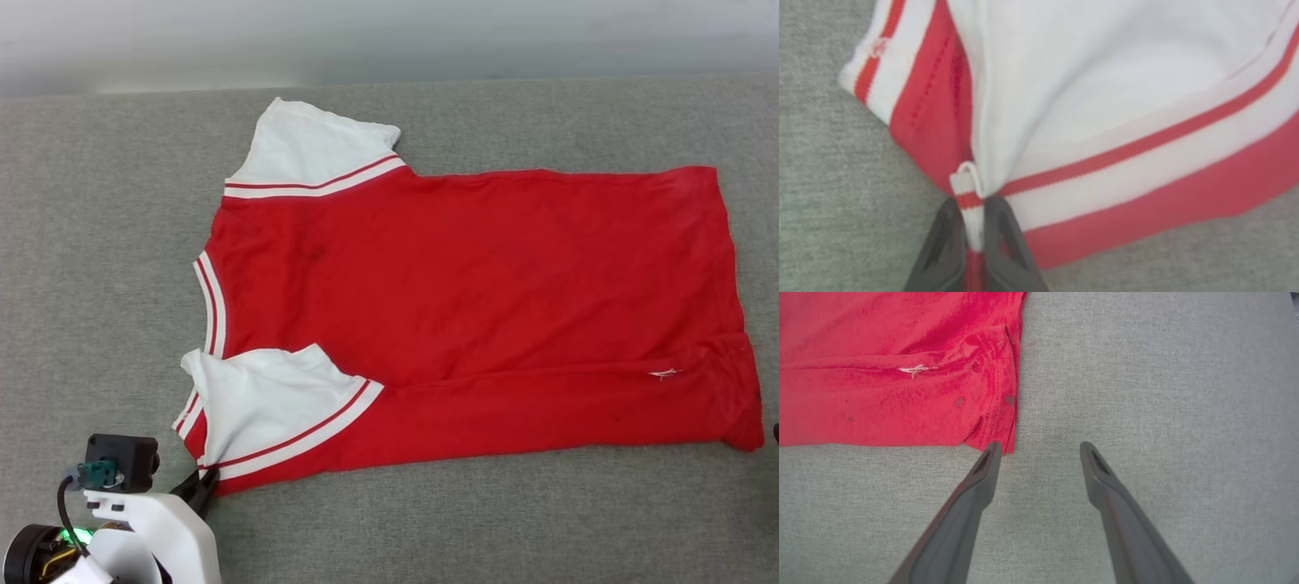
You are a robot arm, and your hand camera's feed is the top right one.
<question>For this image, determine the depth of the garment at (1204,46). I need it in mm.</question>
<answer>120</answer>
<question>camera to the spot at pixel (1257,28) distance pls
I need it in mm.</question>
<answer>127</answer>
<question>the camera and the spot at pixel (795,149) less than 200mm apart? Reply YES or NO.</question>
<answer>YES.</answer>
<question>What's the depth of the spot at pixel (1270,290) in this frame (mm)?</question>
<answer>119</answer>
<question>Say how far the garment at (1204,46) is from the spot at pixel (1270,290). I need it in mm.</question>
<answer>72</answer>
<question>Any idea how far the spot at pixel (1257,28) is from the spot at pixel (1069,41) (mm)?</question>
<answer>61</answer>
